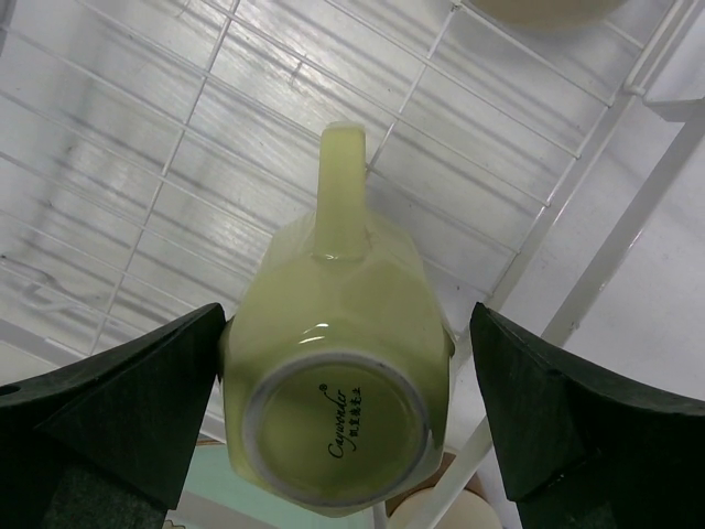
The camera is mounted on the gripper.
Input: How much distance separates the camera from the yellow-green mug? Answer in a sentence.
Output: The camera is 10.4 centimetres from the yellow-green mug.
